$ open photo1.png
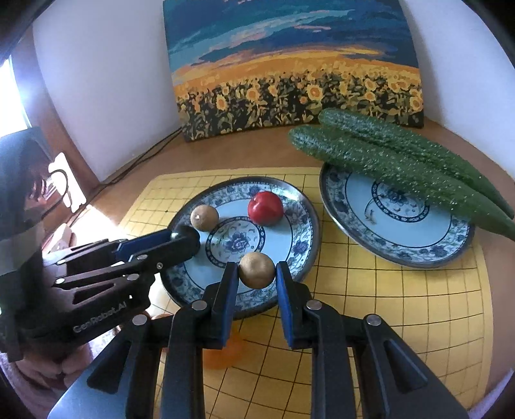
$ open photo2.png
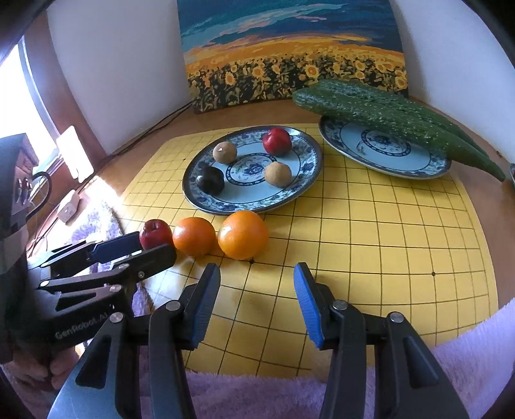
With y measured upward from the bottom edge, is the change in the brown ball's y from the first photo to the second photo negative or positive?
positive

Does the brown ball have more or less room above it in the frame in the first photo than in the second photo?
more

